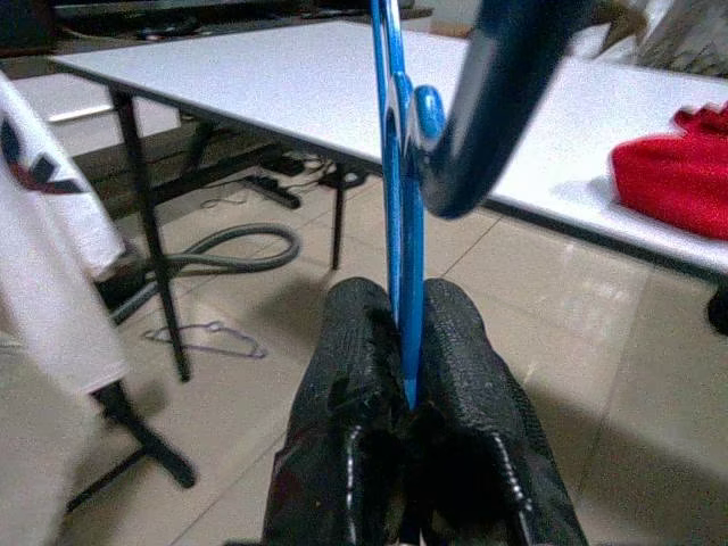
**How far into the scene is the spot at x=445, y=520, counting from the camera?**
Roughly 0.061 m from the viewpoint.

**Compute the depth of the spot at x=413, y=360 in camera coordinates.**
The depth is 0.069 m.

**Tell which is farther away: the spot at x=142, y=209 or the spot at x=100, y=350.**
The spot at x=142, y=209 is further.

